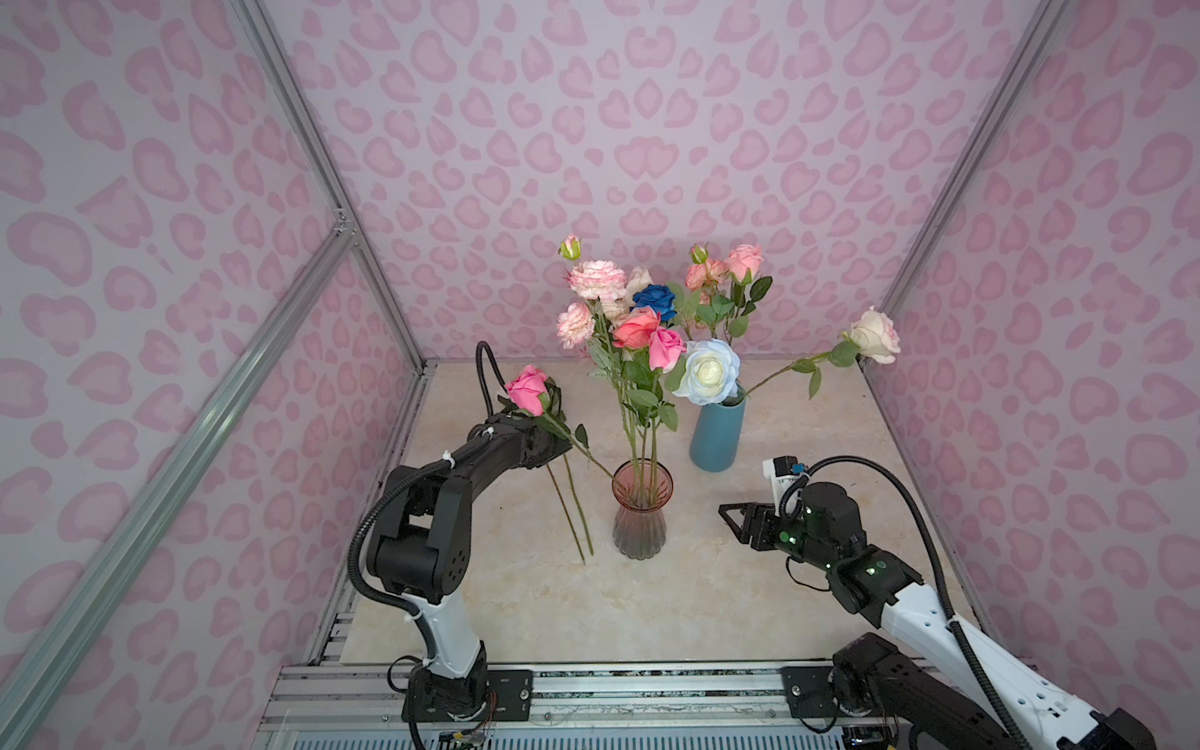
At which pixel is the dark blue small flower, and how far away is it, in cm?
(659, 297), 68.7 cm
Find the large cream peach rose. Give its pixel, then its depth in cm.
(640, 279), 74.8 cm
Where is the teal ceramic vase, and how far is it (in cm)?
(715, 439), 98.8 cm
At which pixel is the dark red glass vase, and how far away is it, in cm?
(642, 487), 79.8 cm
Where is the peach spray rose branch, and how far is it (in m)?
(617, 308), 0.715 m
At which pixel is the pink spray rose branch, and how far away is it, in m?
(725, 302), 0.787 m
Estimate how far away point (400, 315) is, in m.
1.143
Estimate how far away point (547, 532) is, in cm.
93.1
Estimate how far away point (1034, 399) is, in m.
0.779
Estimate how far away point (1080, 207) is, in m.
0.695
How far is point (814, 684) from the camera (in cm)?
75.0
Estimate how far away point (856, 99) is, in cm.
81.4
